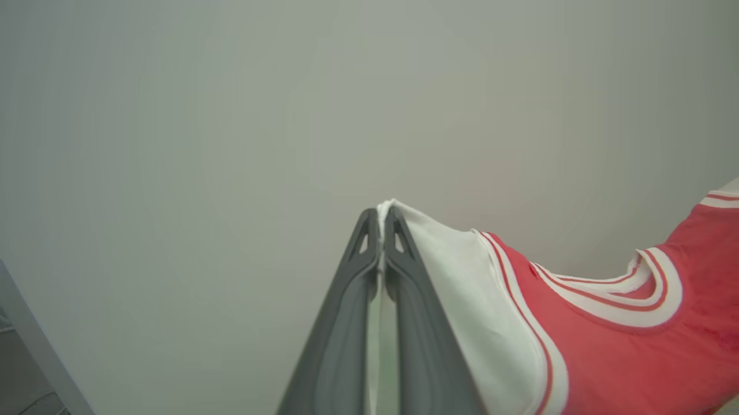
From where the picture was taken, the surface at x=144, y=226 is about 13.4 in away.
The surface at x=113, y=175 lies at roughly 12.8 in from the camera.
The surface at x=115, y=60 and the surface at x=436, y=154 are 16.3 in apart.
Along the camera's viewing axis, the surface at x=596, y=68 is 17.9 in out.
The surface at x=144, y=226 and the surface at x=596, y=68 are 28.1 in apart.
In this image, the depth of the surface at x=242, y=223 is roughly 14.4 in.
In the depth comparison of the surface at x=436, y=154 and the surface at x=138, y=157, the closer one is the surface at x=138, y=157.
